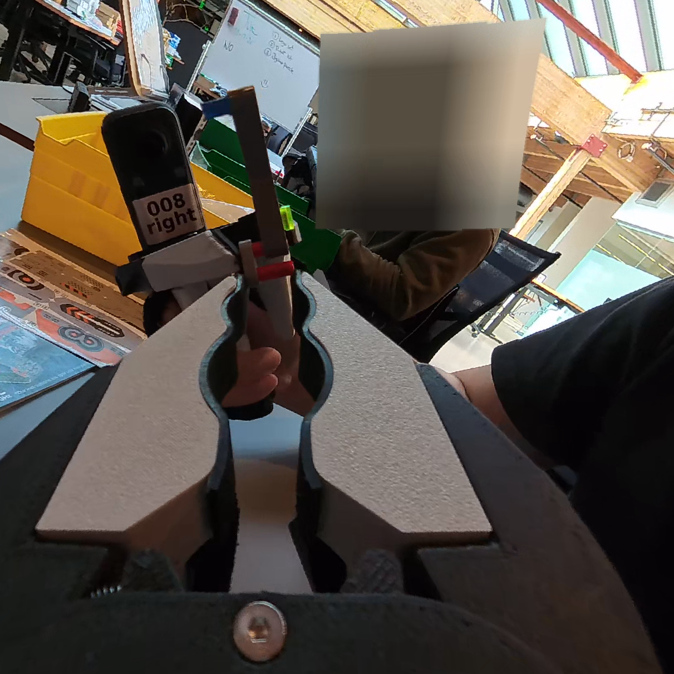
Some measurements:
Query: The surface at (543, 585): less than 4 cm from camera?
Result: no
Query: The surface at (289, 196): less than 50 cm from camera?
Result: no
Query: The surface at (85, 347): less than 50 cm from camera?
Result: yes
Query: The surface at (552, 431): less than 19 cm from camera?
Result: no
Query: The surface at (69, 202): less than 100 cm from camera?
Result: yes
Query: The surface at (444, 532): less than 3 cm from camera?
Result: no
